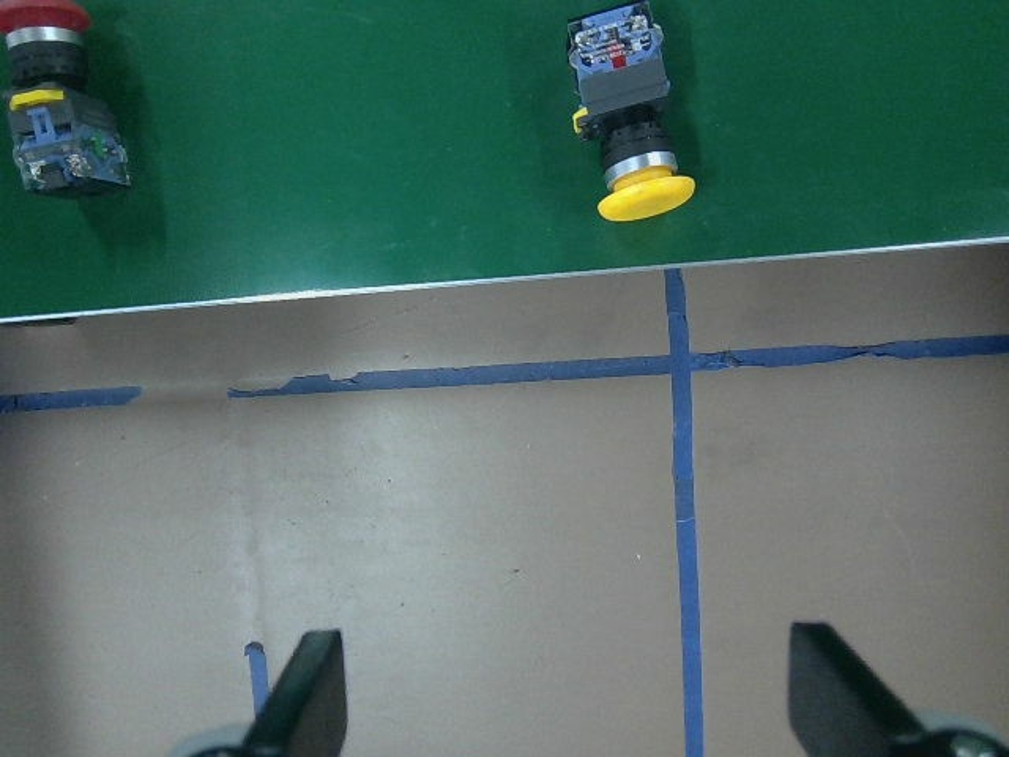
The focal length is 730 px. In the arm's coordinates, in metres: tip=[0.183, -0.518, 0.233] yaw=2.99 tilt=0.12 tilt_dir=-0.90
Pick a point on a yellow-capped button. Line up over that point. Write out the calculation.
Yellow-capped button: pixel (647, 193)
Spot straight below the gripper: (574, 478)
Offset right in the picture ≈ 0.031 m
Offset up in the picture ≈ 0.126 m
Picture right, in the arm's axes = (cos(yaw), sin(yaw)) = (cos(2.99), sin(2.99)) = (-0.989, 0.151)
Picture up, in the arm's axes = (-sin(yaw), cos(yaw)) = (-0.151, -0.989)
Move = offset right × picture right + offset up × picture up = 0.031 × (-0.989, 0.151) + 0.126 × (-0.151, -0.989) = (-0.050, -0.120) m
Target = tip + move = (0.183, -0.518) + (-0.050, -0.120) = (0.133, -0.638) m
Length of the move = √((-0.050)² + (-0.120)²) = 0.130 m
Lined up before moving (within 0.02 m)? 0.130 ≥ 0.02, so no
